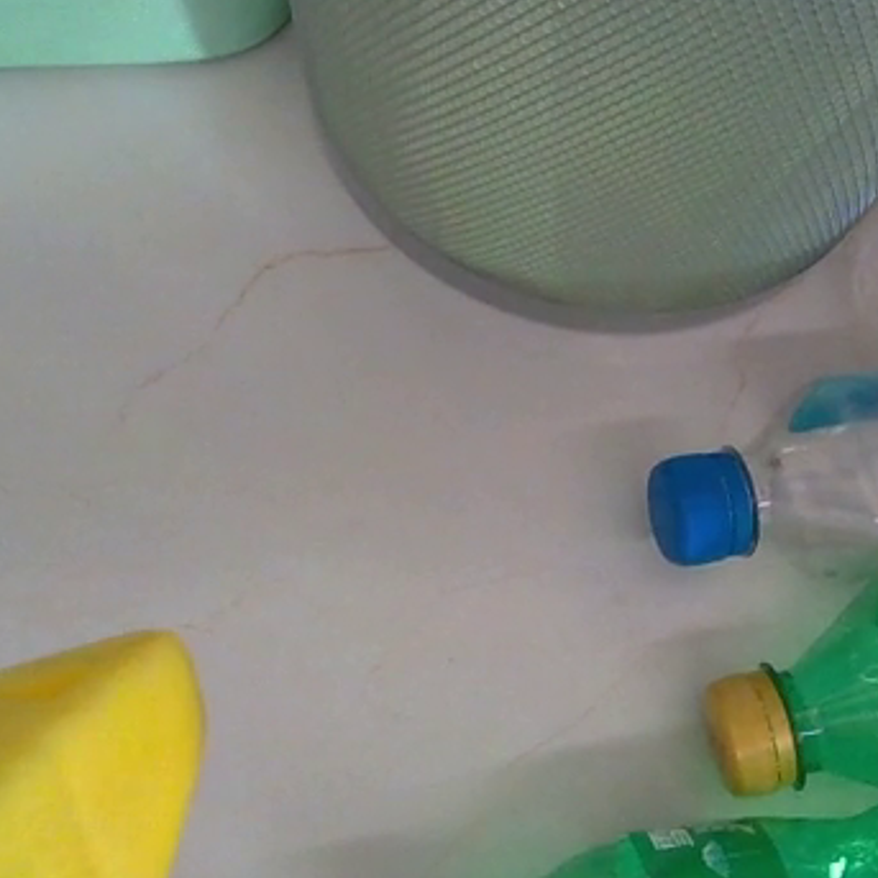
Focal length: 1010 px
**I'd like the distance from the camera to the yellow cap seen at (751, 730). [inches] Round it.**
Maybe 10 inches.

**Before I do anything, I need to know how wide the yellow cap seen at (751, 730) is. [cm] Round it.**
Probably around 2 centimeters.

